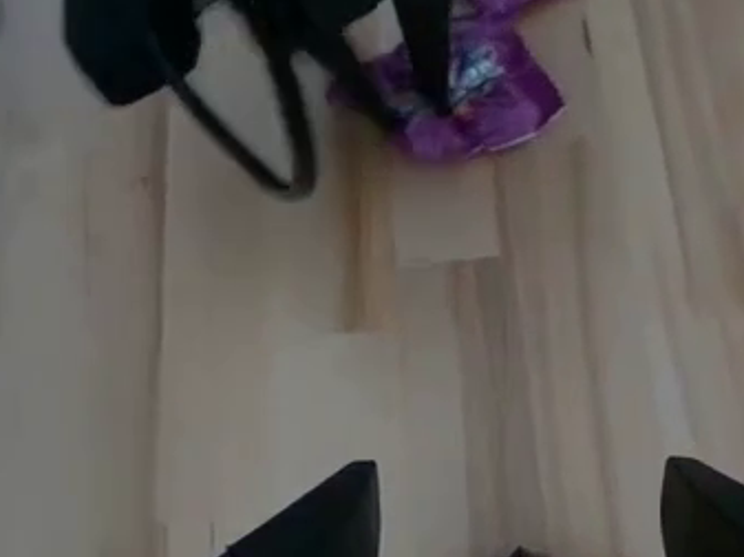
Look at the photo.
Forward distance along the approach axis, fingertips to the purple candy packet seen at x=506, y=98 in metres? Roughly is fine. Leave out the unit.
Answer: 0.22
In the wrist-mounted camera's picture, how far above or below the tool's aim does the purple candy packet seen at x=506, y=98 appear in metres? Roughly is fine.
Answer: 0.06 up
